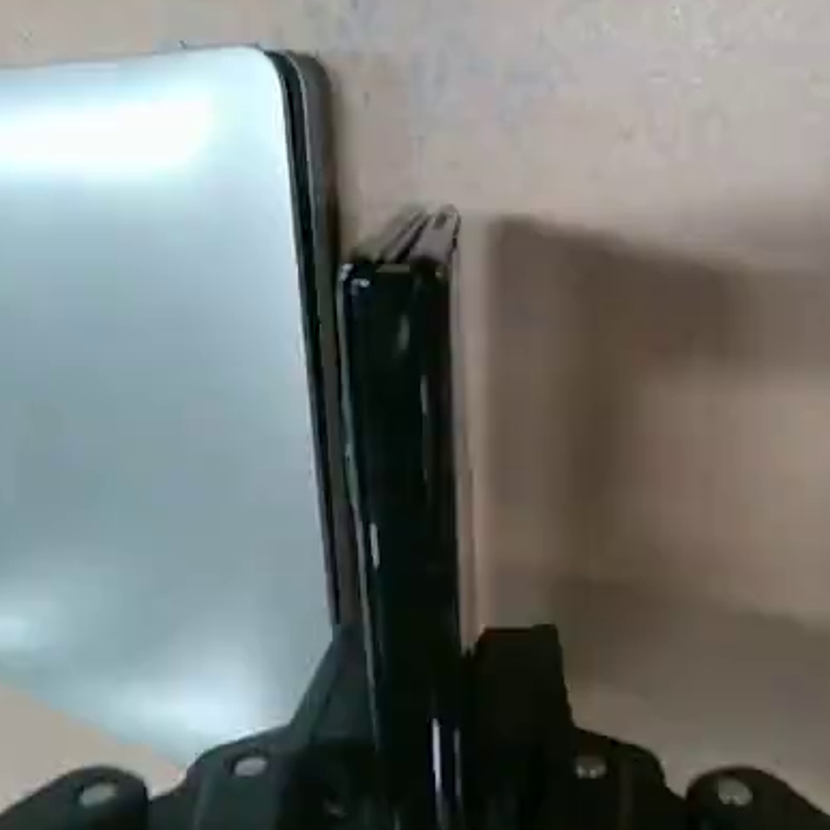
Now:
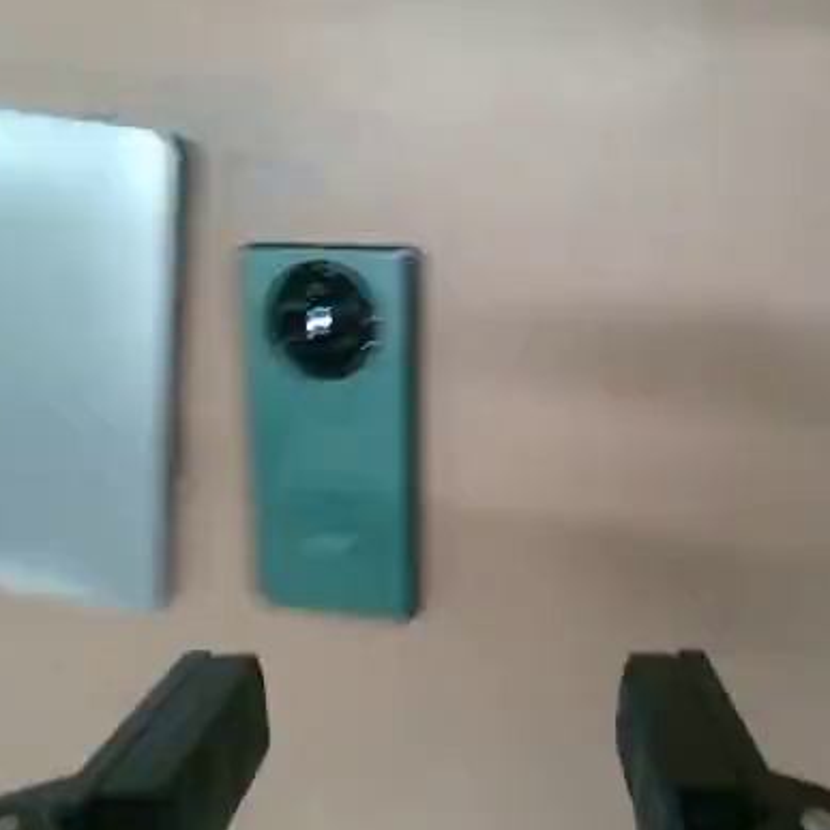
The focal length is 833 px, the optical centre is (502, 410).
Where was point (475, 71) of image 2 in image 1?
out of view
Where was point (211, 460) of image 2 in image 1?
hidden
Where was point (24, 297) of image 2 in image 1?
[120, 351]
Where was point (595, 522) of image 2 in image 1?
out of view
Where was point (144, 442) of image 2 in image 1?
[300, 575]
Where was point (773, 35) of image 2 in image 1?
out of view
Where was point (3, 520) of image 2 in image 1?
[141, 669]
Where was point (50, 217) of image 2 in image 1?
[134, 222]
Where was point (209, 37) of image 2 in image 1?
out of view
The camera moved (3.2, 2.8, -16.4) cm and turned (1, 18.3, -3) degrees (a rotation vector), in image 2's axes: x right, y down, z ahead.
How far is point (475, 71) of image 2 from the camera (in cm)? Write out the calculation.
In image 1: out of view, so can't triangulate
Depth ≈ 29.9 cm
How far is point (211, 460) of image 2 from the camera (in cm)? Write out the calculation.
In image 1: hidden, so can't triangulate
Depth ≈ 35.4 cm
